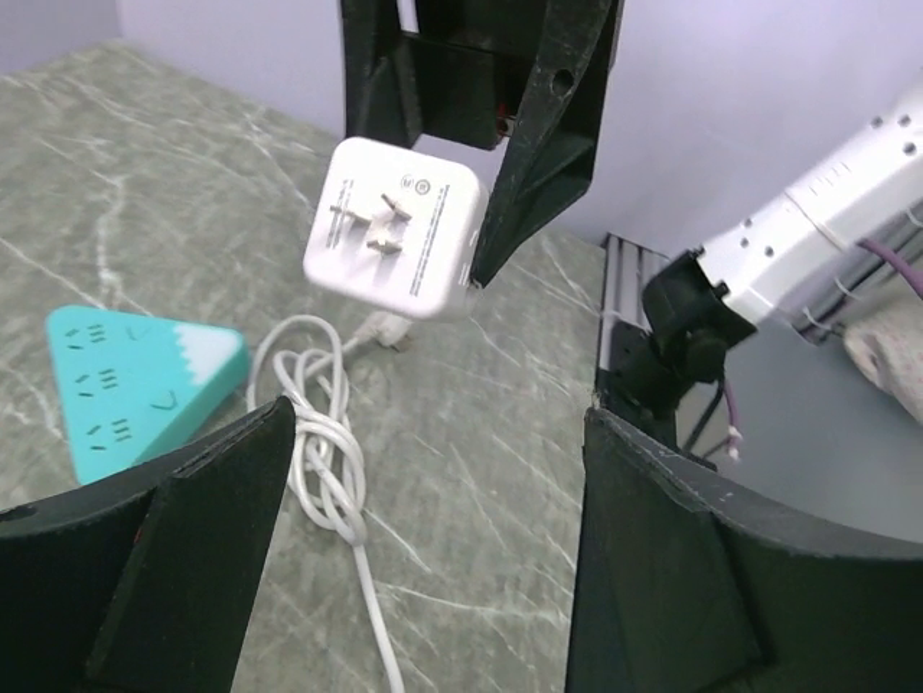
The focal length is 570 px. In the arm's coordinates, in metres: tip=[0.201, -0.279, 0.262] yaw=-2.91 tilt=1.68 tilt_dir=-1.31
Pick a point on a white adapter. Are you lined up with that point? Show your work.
White adapter: at (398, 217)
Spot straight below the gripper: (326, 686)
Gap right in the picture ≈ -0.020 m, ignoring height (the point only appears right of the landing spot because of the viewpoint)
Gap up in the picture ≈ 0.078 m
Picture right, in the arm's axes = (cos(yaw), sin(yaw)) = (cos(-2.91), sin(-2.91)) = (-0.973, -0.230)
Picture up, in the arm's axes = (-sin(yaw), cos(yaw)) = (0.230, -0.973)
Move = gap right × picture right + gap up × picture up = -0.020 × (-0.973, -0.230) + 0.078 × (0.230, -0.973) = (0.037, -0.071) m
New position = tip + move = (0.201, -0.279) + (0.037, -0.071) = (0.238, -0.350) m
Length of the move = √(0.037² + (-0.071)²) = 0.080 m
Lined up (within 0.02 m)? 0.080 ≥ 0.02, so no
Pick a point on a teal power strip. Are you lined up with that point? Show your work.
Teal power strip: at (142, 378)
Spot straight below the gripper: (326, 686)
Gap right in the picture ≈ -0.154 m
Gap up in the picture ≈ 0.152 m
Picture right, in the arm's axes = (cos(yaw), sin(yaw)) = (cos(-2.91), sin(-2.91)) = (-0.973, -0.230)
Picture up, in the arm's axes = (-sin(yaw), cos(yaw)) = (0.230, -0.973)
Move = gap right × picture right + gap up × picture up = -0.154 × (-0.973, -0.230) + 0.152 × (0.230, -0.973) = (0.185, -0.112) m
New position = tip + move = (0.201, -0.279) + (0.185, -0.112) = (0.386, -0.391) m
Length of the move = √(0.185² + (-0.112)²) = 0.216 m
Lined up (within 0.02 m)? 0.216 ≥ 0.02, so no
